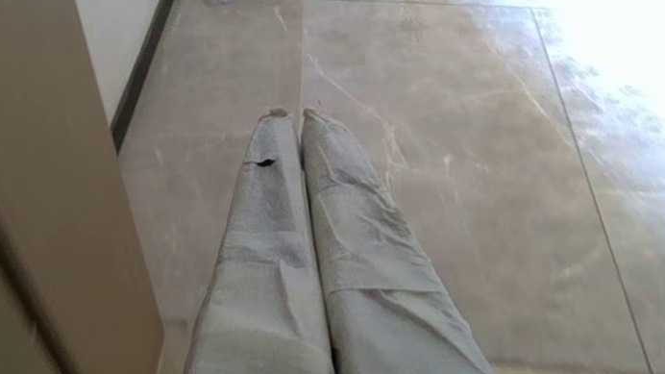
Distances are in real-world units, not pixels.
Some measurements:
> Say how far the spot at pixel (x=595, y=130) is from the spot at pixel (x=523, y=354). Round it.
It comes to 19 in.
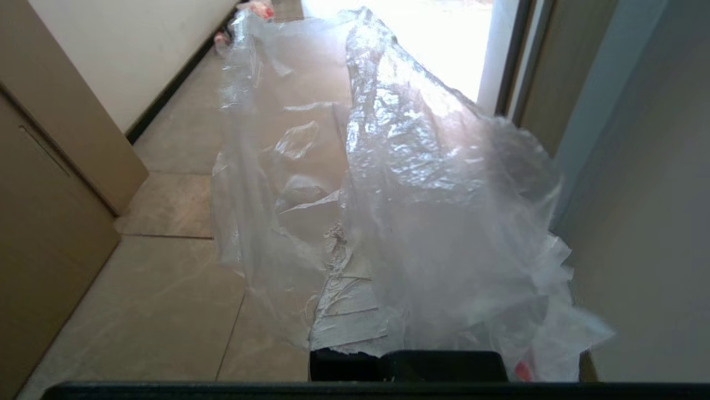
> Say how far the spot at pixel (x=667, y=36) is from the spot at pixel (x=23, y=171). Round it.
It comes to 44 in.
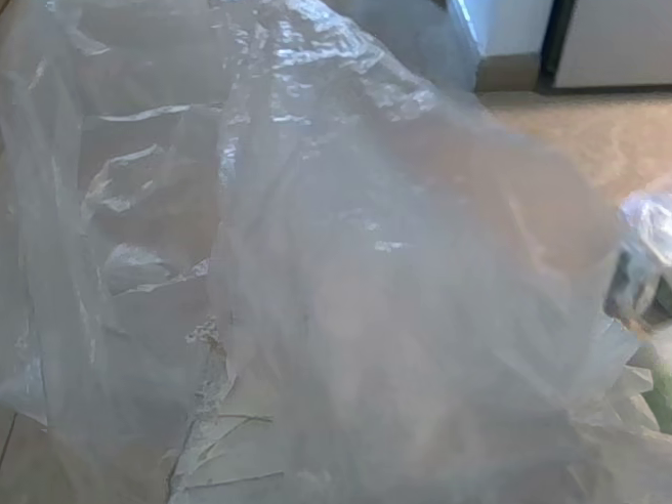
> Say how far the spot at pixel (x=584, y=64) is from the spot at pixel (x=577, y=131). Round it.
It comes to 5 in.
